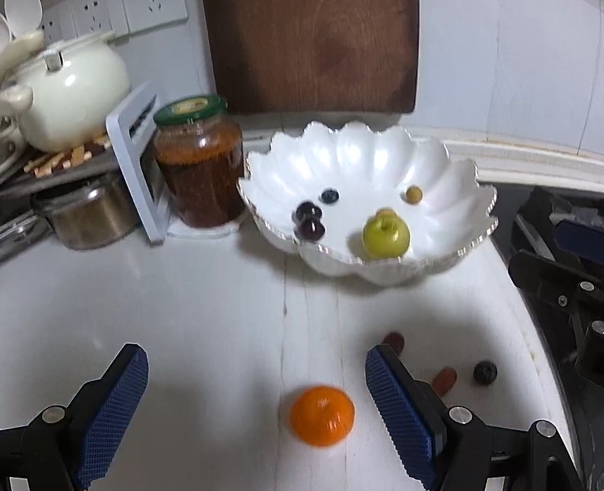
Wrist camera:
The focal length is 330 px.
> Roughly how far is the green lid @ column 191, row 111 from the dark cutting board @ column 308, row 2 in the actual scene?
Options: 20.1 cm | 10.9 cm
20.1 cm
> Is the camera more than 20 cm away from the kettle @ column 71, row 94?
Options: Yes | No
Yes
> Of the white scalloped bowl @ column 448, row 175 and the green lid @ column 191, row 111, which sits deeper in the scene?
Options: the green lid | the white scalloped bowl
the white scalloped bowl
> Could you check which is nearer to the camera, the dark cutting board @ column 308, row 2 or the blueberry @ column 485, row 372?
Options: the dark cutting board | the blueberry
the blueberry
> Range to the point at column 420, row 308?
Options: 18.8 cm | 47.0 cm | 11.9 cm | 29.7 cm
29.7 cm
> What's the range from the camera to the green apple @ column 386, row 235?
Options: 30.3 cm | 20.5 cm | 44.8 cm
30.3 cm
